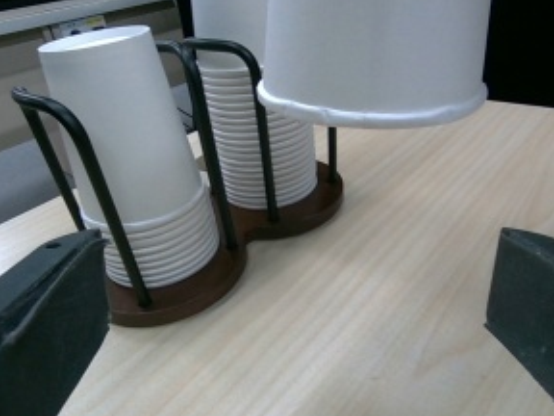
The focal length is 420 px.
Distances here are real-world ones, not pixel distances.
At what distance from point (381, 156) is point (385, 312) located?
18.9 centimetres

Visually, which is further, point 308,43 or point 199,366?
point 199,366

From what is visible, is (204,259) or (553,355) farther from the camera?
(204,259)

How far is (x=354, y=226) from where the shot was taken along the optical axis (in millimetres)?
292

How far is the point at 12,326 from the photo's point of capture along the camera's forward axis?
6.0cm

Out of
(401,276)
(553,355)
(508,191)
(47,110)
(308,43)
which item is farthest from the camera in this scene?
(508,191)

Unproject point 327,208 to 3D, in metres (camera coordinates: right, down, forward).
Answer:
(0.035, 0.001, 0.294)

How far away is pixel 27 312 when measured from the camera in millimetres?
63

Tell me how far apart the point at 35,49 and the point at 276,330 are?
1519 millimetres

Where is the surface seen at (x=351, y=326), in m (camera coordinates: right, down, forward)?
(0.038, 0.061, 0.216)

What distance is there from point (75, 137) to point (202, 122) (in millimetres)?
68

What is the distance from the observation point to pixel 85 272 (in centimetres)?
7.9

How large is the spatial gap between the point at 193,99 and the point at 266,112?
2.20 inches

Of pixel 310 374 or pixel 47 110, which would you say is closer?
pixel 47 110

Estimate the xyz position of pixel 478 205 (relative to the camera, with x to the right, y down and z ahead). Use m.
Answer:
(0.143, -0.002, 0.300)

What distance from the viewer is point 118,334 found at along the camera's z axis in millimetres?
226

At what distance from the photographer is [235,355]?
0.679 feet

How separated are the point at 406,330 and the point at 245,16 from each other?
19.0 centimetres

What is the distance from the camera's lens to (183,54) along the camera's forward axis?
0.688 ft

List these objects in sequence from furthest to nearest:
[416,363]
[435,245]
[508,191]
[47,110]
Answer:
[508,191]
[435,245]
[416,363]
[47,110]

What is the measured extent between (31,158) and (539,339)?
2.41 m

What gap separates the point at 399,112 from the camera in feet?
0.38

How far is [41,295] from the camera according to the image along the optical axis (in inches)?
2.60
